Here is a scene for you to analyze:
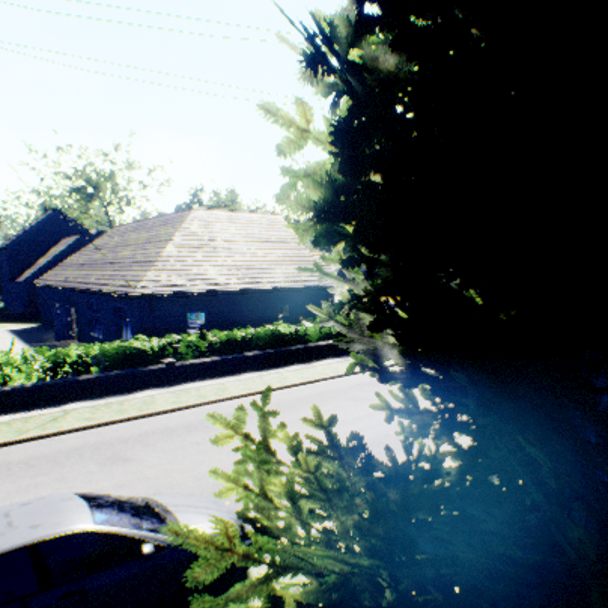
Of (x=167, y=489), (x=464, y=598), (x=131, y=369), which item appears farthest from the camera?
(x=131, y=369)

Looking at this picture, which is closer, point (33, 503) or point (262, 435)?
point (262, 435)

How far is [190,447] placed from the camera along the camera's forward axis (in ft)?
40.6

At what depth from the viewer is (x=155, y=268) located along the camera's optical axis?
75.1ft

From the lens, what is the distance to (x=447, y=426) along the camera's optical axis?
14.4 ft

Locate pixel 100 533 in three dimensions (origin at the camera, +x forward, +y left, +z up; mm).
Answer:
(5694, 2395, -2721)

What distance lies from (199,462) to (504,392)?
32.3ft

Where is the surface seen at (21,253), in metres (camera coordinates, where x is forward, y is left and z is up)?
(56.02, 30.57, 5.27)

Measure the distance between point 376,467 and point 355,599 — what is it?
85cm

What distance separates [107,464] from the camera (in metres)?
11.5

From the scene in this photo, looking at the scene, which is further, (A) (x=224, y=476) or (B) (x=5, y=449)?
(B) (x=5, y=449)

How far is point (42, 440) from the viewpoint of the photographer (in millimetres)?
13464

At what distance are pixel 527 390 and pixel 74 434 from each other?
45.4 feet

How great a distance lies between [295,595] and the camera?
2.70 metres

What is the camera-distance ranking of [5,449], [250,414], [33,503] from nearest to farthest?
[33,503] < [5,449] < [250,414]

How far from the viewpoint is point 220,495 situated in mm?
3162

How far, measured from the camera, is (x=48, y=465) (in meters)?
11.6

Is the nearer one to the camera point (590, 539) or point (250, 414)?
point (590, 539)

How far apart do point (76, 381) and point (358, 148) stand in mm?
17398

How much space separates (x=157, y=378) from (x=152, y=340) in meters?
1.86

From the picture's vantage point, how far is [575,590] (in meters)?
1.84

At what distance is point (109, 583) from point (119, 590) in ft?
0.54

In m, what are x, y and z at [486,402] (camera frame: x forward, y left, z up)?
(2.54, -1.01, -0.54)
